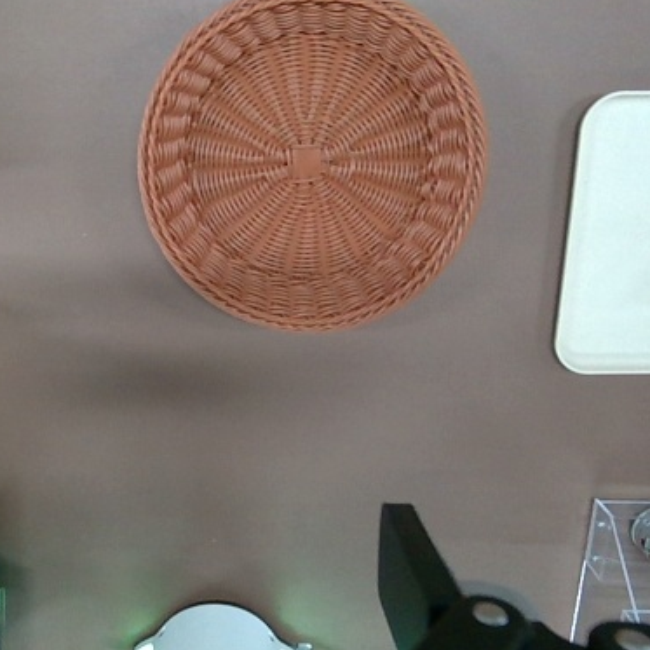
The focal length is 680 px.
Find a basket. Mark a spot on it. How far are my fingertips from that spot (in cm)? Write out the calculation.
Where the fingertips would meet: pixel (186, 513), depth ≈ 16.3 cm
Basket: pixel (314, 138), depth ≈ 60.7 cm
Ahead = object depth - fingertip depth = 60.7 - 16.3 = 44.4 cm
Right of the fingertips ≈ 8.2 cm
Down from the fingertips ≈ -19.5 cm
Straight-line distance = √(ahead² + right² + down²) = √(44.4² + 8.2² + (-19.5)²) = 49.2 cm
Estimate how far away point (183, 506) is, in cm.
72.7
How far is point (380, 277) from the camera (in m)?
0.622
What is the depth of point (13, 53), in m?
0.608
